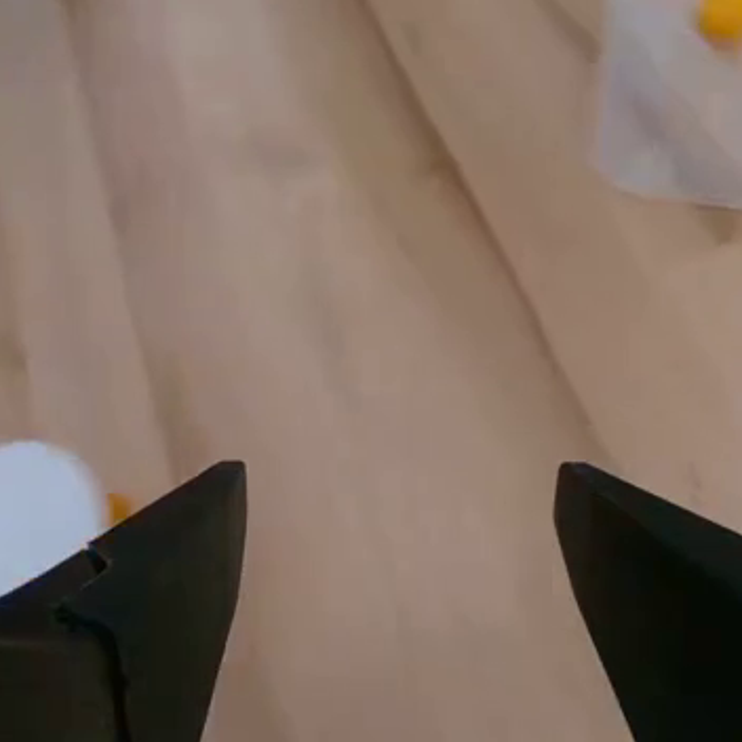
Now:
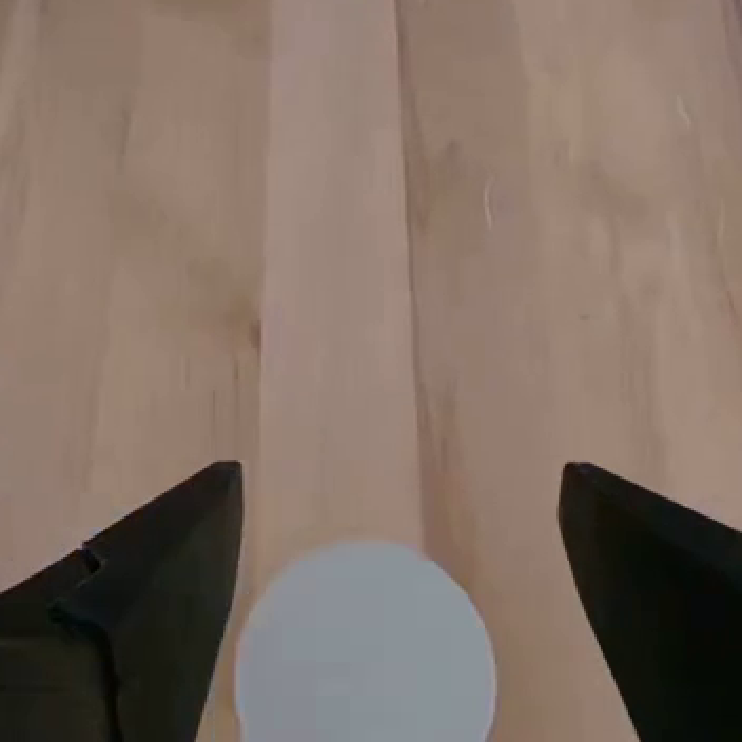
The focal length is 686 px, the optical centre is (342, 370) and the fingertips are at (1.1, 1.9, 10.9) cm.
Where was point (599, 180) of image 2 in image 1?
[256, 144]
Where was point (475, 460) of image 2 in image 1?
[199, 395]
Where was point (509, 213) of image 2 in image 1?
[190, 196]
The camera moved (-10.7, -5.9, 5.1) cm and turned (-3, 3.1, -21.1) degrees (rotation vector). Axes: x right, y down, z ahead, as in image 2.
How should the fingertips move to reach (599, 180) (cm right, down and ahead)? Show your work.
In image 1: (256, 144)
Lens distortion: small
With the camera's turn undone = (256, 144) rotated by (3, -3.1, 21.1) degrees = (313, 80)
Parallax in x = 313 - 599 = -286 px
Pixels from centre = 313 - 342 = -29 px
Depth = (focal length * move right - pixels from centre * move ahead) / parallax = (686 * (-10.7) - (-29) * 5.1) / (-286) = (-7340.2 - (-147.9)) / (-286) = -7192.3 / (-286) = 25.1 cm
Right of the camera = (x - centre x) * depth / focal length = (599 - 342) * 25.1 / 686 = 9.4 cm
Down from the camera = (y - centre y) * depth / focal length = (180 - 370) * 25.1 / 686 = -7.0 cm
Offset = (right, down, depth) - fingertips = (9.4, -7.0, 25.1) - (1.1, 1.9, 10.9) = (8.3, -8.9, 14.2) cm
Would closing now pinch that exact spot? no
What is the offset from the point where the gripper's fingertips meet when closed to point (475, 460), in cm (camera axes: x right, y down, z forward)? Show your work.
In image 1: (199, 395)
Lens distortion: small
With the camera's turn undone = (199, 395) rotated by (3, -3.1, 21.1) degrees = (168, 299)
Parallax in x = 168 - 475 = -307 px
Pixels from centre = 168 - 342 = -174 px
Depth = (focal length * move right - pixels from centre * move ahead) / parallax = (686 * (-10.7) - (-174) * 5.1) / (-307) = (-7340.2 - (-887.4)) / (-307) = -6452.8 / (-307) = 21.0 cm
Right of the camera = (x - centre x) * depth / focal length = (475 - 342) * 21.0 / 686 = 4.1 cm
Down from the camera = (y - centre y) * depth / focal length = (460 - 370) * 21.0 / 686 = 2.8 cm
Offset = (right, down, depth) - fingertips = (4.1, 2.8, 21.0) - (1.1, 1.9, 10.9) = (3.0, 0.9, 10.1) cm
Would closing now pinch that exact spot? no
